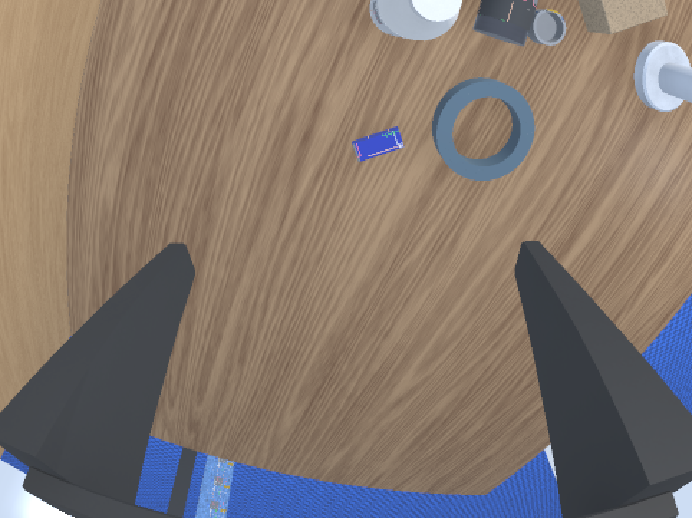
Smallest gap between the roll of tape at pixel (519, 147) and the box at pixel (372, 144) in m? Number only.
0.033
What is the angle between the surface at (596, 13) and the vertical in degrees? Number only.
0
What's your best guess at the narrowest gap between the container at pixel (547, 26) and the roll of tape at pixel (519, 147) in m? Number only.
0.058
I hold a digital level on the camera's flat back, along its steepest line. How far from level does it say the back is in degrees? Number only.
33
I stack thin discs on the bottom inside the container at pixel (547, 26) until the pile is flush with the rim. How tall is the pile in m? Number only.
0.016
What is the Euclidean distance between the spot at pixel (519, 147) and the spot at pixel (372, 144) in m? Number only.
0.157
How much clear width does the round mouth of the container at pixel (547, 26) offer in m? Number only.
0.033
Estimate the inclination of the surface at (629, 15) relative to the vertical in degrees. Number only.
90
